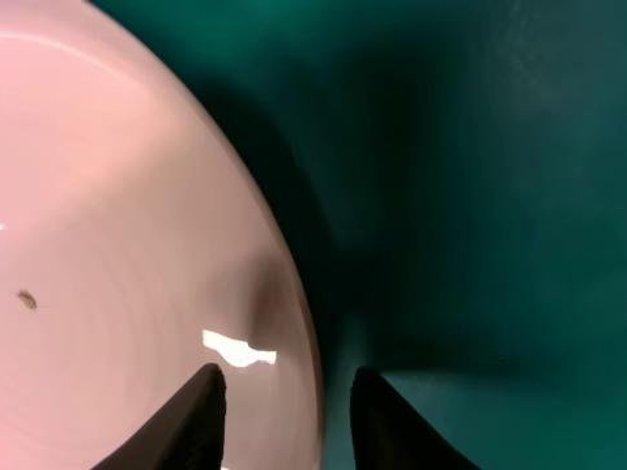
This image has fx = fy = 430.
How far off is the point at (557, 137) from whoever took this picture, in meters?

~0.086m

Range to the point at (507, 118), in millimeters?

~87mm

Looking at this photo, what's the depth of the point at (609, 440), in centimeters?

~10.0cm

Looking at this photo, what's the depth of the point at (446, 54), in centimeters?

~8.6cm

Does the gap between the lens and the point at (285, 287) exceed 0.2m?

no

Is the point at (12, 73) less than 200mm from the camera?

yes

